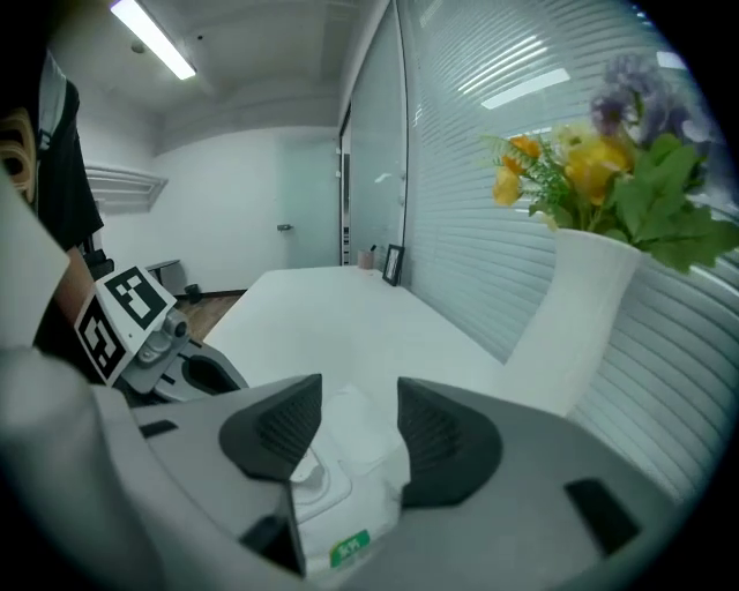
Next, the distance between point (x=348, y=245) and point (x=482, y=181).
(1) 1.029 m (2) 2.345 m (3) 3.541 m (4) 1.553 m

2

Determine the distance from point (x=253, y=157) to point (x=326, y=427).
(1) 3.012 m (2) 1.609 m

1

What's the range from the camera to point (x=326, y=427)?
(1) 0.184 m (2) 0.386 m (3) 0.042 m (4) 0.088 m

1

